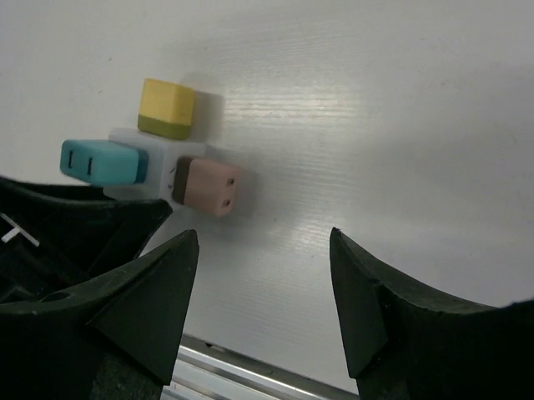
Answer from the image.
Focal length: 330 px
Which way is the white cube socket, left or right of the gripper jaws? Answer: Left
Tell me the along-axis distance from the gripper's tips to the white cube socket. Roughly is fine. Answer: 11 centimetres
